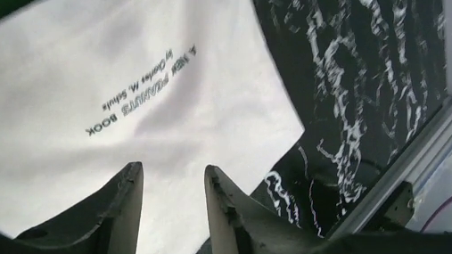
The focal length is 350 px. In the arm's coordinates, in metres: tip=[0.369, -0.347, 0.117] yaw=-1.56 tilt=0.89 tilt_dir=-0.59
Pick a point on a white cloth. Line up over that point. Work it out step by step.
White cloth: at (20, 119)
Spot straight below the gripper: (91, 136)
Error right in the picture ≈ -0.042 m
Error up in the picture ≈ 0.013 m
Picture right, in the arm's axes = (cos(yaw), sin(yaw)) = (cos(-1.56), sin(-1.56)) = (0.011, -1.000)
Picture up, in the arm's axes = (-sin(yaw), cos(yaw)) = (1.000, 0.011)
Move = error right × picture right + error up × picture up = -0.042 × (0.011, -1.000) + 0.013 × (1.000, 0.011) = (0.013, 0.042) m
Target = tip + move = (0.369, -0.347) + (0.013, 0.042) = (0.382, -0.305) m
Length of the move = √(0.013² + 0.042²) = 0.044 m
Lined up before the move (within 0.02 m)? 0.044 ≥ 0.02, so no
